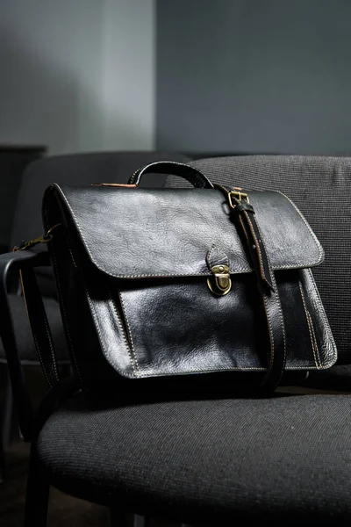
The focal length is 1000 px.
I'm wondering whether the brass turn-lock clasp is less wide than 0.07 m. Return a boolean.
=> True
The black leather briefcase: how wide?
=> roughly 0.39 m
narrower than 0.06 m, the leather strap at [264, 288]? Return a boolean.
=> True
